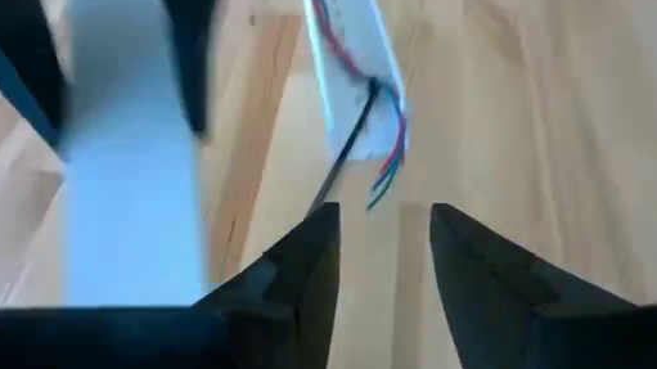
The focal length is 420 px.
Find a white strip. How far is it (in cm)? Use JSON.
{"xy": [134, 238], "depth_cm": 16.6}
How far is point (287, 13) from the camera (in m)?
0.368
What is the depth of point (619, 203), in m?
0.266
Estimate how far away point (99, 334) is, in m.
0.035
